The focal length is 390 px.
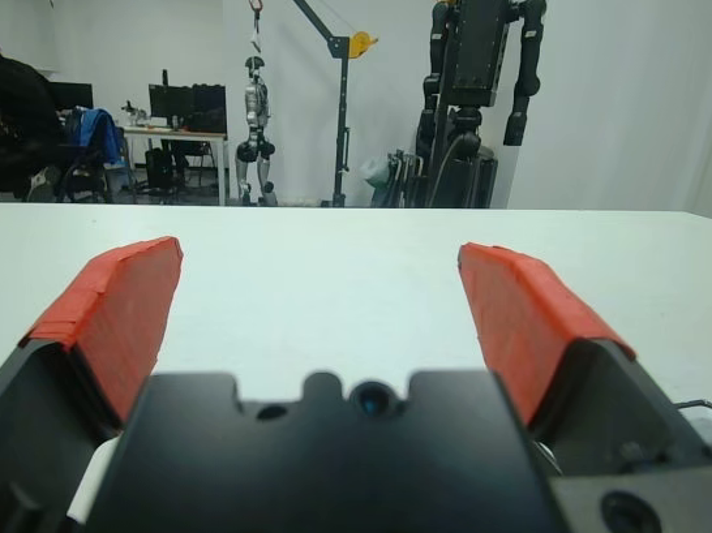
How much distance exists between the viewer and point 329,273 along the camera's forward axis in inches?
15.81

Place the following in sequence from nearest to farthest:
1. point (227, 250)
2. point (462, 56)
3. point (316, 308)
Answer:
point (316, 308) < point (227, 250) < point (462, 56)

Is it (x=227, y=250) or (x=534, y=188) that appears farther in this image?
(x=534, y=188)

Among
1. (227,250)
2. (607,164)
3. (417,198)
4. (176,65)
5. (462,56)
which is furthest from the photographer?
(176,65)

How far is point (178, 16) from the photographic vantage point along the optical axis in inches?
122.37

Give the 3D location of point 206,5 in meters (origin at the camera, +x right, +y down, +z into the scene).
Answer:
(-1.181, -2.059, 3.107)

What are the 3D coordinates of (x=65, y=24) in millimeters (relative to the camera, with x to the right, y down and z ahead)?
(-2352, -1974, 3059)

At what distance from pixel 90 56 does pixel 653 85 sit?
398.0 centimetres

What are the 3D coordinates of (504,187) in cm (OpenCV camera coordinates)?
(85.9, -46.1, 239.8)

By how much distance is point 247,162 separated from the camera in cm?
237.2

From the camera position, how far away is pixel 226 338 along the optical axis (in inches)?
10.37

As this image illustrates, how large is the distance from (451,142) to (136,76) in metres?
2.959

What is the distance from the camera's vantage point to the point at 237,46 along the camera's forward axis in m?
2.408

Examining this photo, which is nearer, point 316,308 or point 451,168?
point 316,308

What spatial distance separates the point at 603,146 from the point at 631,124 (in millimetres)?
185

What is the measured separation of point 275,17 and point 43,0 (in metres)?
2.241

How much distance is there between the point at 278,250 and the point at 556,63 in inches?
91.95

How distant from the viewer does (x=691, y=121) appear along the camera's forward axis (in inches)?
94.27

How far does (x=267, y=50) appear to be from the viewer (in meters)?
2.451

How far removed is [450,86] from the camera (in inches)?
60.06

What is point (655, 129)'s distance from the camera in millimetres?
2389

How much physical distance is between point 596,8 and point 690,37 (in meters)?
0.581

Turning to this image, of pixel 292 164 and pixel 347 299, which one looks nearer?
pixel 347 299
